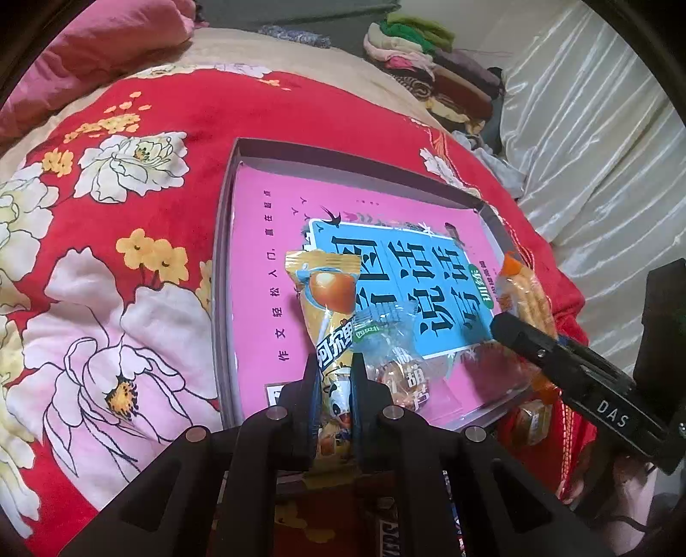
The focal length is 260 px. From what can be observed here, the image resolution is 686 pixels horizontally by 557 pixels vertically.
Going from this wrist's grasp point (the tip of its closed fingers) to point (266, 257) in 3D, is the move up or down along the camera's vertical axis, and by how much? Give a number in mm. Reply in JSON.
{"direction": "up", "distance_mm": 57}

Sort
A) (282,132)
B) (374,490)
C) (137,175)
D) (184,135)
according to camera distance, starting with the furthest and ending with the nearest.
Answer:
(282,132), (184,135), (137,175), (374,490)

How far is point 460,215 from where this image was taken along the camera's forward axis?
0.939 ft

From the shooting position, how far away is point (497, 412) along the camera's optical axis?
0.449 ft

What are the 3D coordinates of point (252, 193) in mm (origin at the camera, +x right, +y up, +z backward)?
(-63, 74, -178)

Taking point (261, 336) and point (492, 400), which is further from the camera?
point (492, 400)

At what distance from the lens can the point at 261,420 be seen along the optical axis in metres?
0.072

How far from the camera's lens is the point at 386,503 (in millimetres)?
99

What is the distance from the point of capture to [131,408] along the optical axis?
0.305ft

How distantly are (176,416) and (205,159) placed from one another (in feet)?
0.633

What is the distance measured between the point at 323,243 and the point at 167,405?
0.144 meters

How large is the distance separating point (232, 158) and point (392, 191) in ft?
0.523

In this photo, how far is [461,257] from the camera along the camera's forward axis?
248mm

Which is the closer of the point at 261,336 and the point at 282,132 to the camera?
the point at 261,336

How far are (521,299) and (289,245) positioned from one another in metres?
0.153

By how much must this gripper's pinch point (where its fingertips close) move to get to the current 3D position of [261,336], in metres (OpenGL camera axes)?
(-0.040, 0.012, -0.005)

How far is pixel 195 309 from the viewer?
0.119 m

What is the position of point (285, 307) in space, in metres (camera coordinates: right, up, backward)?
(-0.030, -0.008, -0.150)

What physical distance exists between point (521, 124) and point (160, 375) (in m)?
2.038

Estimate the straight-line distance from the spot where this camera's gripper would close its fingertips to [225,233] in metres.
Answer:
0.097

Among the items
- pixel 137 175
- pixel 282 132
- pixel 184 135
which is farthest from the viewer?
pixel 282 132

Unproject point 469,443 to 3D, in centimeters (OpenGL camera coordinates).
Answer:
(3.8, -4.3, -6.1)

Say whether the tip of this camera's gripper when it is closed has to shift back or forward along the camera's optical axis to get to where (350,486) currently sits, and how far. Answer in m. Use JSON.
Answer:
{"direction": "back", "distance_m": 0.026}

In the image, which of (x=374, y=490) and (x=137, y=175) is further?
(x=137, y=175)

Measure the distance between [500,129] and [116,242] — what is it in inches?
78.15

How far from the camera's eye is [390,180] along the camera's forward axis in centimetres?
24.5

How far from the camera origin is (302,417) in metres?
0.077
